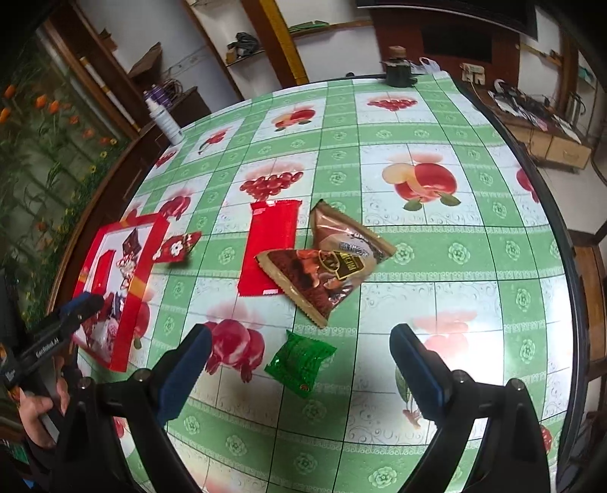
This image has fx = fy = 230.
How far does the spot at (180, 214) lie from the point of view of this shot?
=> roughly 35.5 cm
How far does the spot at (141, 398) lie from the point of view of this shot?
=> roughly 5.3 cm
How far does the spot at (277, 240) lie from the point of view of this shot?
=> roughly 23.9 cm
